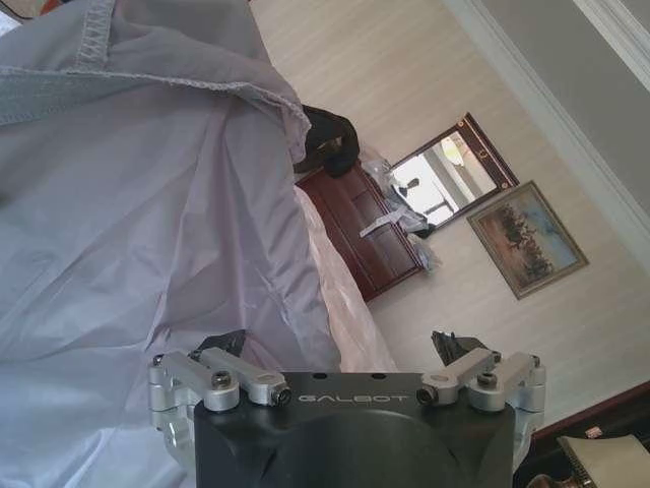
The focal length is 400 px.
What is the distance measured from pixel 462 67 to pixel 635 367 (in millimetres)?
2853

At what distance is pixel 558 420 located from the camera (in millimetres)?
3178

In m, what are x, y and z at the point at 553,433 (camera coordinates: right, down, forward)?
(1.833, 1.470, 3.093)

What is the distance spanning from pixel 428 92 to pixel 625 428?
312.4cm

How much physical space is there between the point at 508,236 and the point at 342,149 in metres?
1.58

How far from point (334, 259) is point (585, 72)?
245.3cm

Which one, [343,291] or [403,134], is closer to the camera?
[343,291]

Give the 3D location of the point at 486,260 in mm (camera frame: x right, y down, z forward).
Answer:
(1436, 120, 3406)

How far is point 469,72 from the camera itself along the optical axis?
11.602 feet

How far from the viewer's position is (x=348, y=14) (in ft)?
12.74

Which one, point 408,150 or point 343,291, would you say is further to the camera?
point 408,150

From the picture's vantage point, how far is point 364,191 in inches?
127.74

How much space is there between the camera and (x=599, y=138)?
3034 millimetres

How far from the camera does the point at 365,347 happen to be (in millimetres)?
1339

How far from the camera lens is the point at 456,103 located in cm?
354.9

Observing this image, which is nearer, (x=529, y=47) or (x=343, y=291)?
(x=343, y=291)

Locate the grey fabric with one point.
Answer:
(152, 203)

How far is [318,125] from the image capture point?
9.826ft
